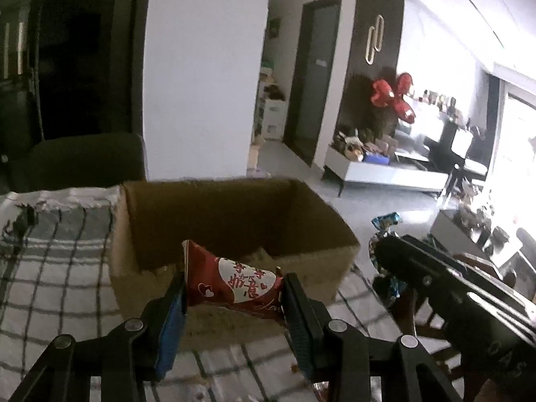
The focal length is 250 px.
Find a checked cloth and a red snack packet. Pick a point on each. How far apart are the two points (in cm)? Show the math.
Checked cloth: pixel (47, 286), depth ≈ 30.2 cm
Red snack packet: pixel (218, 281), depth ≈ 10.9 cm
Difference across the image ≈ 30.2 cm
Depth difference = 30.2 - 10.9 = 19.3 cm
Straight-line distance = √(difference across the image² + depth difference²) = √(30.2² + 19.3²) = 35.8 cm
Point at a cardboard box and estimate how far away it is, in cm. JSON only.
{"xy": [268, 224], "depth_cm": 36.4}
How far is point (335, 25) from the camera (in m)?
2.043
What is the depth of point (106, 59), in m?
1.095
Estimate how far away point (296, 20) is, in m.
2.650
